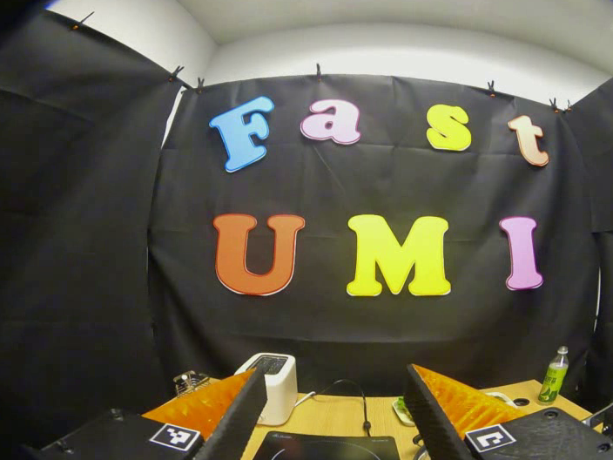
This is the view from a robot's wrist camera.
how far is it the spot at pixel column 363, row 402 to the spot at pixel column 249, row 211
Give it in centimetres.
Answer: about 81.5 cm
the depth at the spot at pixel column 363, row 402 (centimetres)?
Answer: about 66.1 cm
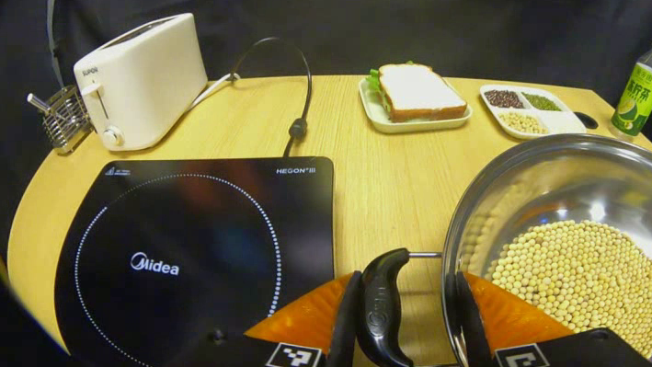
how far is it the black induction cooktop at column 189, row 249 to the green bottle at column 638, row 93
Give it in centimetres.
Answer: about 60.1 cm
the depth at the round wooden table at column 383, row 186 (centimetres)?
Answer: about 29.0 cm
